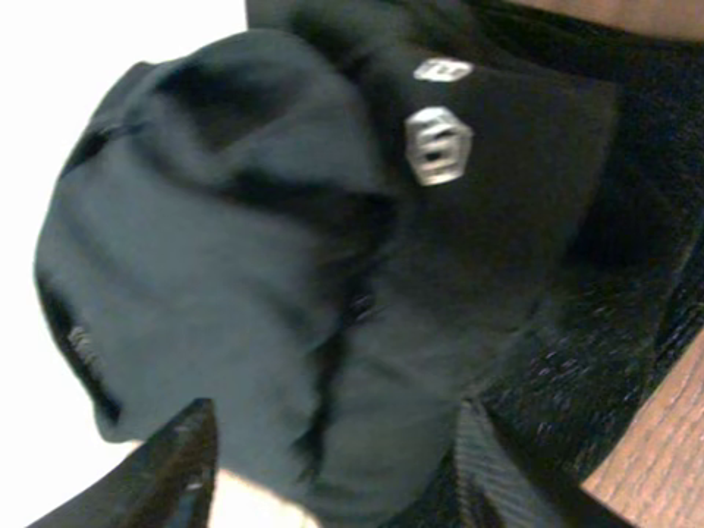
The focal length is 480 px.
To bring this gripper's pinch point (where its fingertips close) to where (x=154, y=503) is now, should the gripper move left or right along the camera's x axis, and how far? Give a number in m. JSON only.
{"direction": "left", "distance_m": 0.024}

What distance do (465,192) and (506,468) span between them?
92mm

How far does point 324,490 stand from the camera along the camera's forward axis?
7.31 inches

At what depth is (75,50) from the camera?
0.372m

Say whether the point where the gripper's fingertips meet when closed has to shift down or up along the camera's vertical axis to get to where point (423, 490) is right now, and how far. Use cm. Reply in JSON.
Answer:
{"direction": "down", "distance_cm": 5.5}

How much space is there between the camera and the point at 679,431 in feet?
0.566

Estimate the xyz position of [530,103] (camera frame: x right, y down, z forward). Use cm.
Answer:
(5.0, -4.6, 13.6)

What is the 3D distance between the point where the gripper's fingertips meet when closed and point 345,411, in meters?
0.078

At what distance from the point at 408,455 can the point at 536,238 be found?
9.3cm

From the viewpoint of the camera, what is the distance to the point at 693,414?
0.557ft

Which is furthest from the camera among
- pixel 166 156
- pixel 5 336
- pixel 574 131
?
pixel 5 336

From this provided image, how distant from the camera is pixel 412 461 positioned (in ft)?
0.587

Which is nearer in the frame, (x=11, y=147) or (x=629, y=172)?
(x=629, y=172)

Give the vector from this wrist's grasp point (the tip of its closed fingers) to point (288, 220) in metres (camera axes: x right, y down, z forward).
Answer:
(-0.017, -0.048, 0.055)

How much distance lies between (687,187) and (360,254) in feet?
0.361

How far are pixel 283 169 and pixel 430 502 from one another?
141mm

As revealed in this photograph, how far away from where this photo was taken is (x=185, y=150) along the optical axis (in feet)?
0.504

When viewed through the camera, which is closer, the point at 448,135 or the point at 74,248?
the point at 448,135

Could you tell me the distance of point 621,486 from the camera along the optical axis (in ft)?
0.610

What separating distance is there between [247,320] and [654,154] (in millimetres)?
147

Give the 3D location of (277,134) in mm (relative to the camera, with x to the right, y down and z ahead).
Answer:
(-23, -41, 149)

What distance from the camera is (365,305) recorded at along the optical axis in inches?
6.29

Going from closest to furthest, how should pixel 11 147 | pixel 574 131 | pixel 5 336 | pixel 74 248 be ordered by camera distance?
pixel 574 131
pixel 74 248
pixel 11 147
pixel 5 336

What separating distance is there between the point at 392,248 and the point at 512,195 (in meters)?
0.039

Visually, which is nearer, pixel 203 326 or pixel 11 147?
pixel 203 326

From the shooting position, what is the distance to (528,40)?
0.587 feet

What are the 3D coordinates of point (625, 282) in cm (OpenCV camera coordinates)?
(9.2, 0.6, 16.2)
